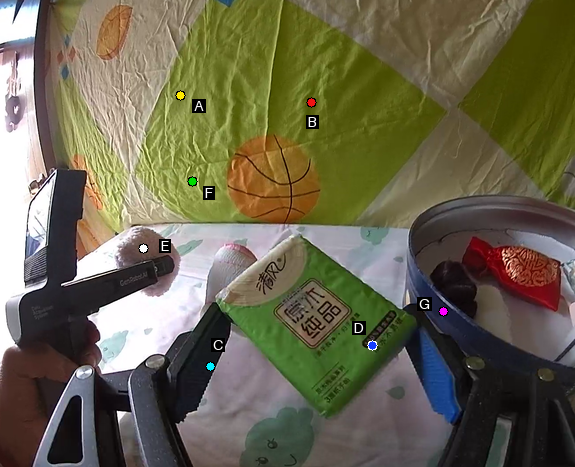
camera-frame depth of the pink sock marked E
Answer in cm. 24.0
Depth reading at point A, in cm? 36.1
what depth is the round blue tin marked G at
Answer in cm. 13.7
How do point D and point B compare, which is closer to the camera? point D
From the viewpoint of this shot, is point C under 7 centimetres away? No
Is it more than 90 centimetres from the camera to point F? No
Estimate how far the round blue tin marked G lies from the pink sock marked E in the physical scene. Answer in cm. 25.7
